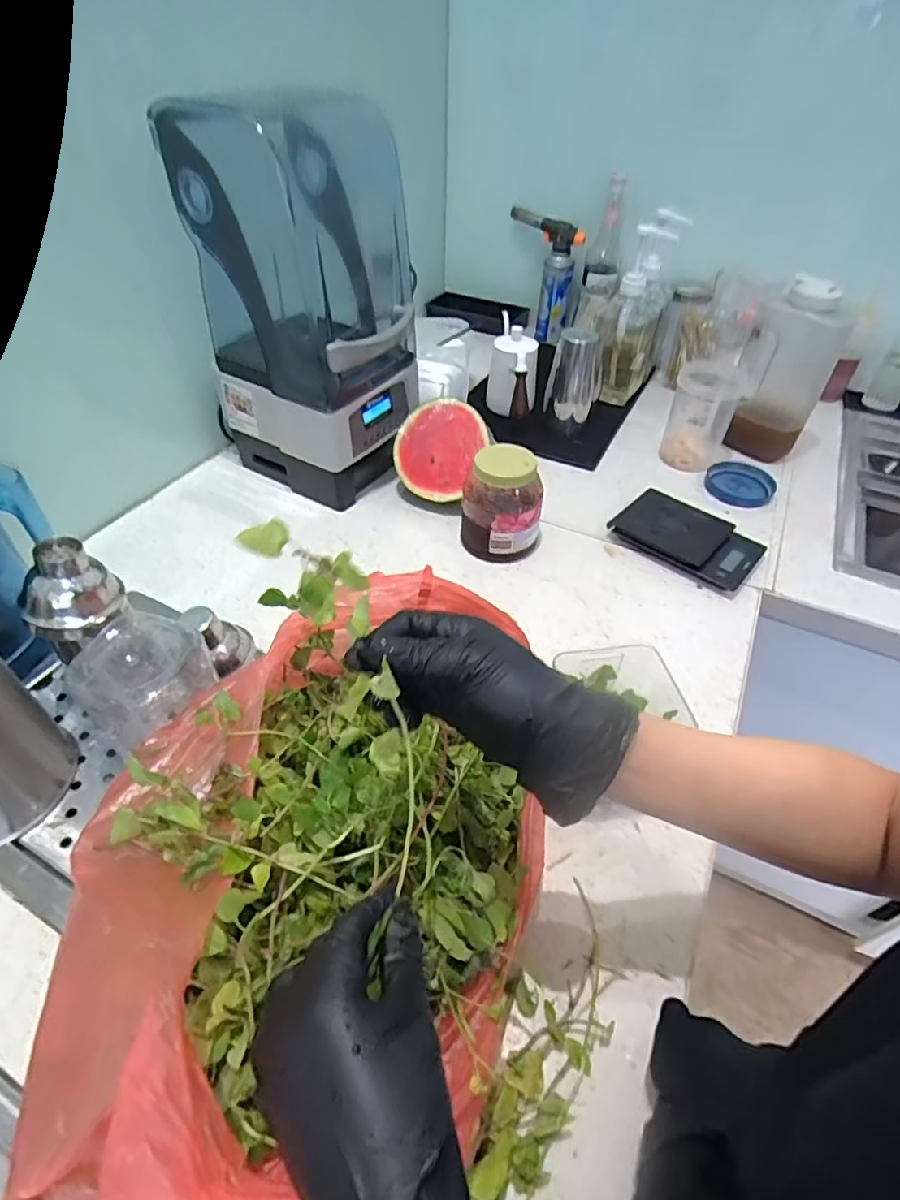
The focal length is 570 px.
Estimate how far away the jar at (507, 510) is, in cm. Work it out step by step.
Edges: (501, 443), (501, 562)
Actual size ≈ 16.1 cm
Size in pixels = 562 - 443 = 119 px
Distance = focal length × actual size / size in pixels = 570 × 16.1 / 119 = 77.1 cm
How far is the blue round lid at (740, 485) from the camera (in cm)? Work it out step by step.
Edges: (705, 474), (773, 496)
Actual size ≈ 11.6 cm
Size in pixels = √((773 - 705)² + (496 - 474)²) = 71 px
Distance = focal length × actual size / size in pixels = 570 × 11.6 / 71 = 93.1 cm
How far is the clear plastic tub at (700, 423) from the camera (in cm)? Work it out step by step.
Edges: (715, 360), (687, 472)
Actual size ≈ 19.3 cm
Size in pixels = √((715 - 687)² + (472 - 360)²) = 115 px
Distance = focal length × actual size / size in pixels = 570 × 19.3 / 115 = 95.7 cm
